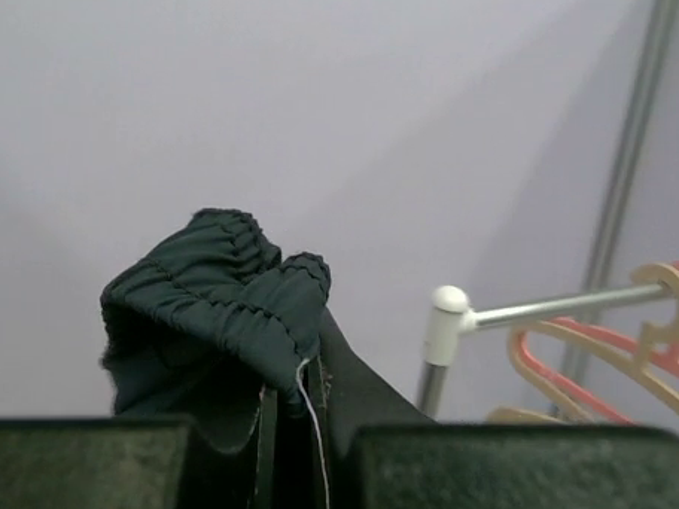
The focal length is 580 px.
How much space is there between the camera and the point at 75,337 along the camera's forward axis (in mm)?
755

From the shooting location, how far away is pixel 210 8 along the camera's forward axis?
2.190 feet

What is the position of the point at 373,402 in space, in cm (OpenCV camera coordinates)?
(0.5, 2.1, 8.4)

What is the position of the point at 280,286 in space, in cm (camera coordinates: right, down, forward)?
(-1.2, 0.6, 11.6)

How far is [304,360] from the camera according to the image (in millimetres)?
102

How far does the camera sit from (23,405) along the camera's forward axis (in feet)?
2.501

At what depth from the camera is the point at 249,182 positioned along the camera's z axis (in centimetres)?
77.0

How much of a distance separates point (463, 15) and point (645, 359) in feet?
1.641

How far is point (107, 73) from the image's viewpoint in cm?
65.1

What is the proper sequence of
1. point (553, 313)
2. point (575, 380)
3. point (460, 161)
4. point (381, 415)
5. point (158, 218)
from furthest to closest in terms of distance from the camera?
point (575, 380) > point (460, 161) > point (158, 218) > point (553, 313) > point (381, 415)

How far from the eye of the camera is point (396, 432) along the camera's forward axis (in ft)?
0.114

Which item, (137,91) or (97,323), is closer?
(137,91)

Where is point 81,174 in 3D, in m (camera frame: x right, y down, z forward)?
(-0.312, -0.096, 0.680)

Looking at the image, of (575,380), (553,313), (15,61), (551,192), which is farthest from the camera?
(575,380)

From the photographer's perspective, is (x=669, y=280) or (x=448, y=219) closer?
(x=669, y=280)

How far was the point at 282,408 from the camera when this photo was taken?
0.087m

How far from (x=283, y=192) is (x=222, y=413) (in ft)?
2.388

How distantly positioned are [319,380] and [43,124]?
66.7 centimetres

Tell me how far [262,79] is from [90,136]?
0.727 feet

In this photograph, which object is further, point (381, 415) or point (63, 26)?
point (63, 26)

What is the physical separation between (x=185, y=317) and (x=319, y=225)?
73.3 cm

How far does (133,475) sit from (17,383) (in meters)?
0.842

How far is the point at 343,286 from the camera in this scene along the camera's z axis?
35.22 inches
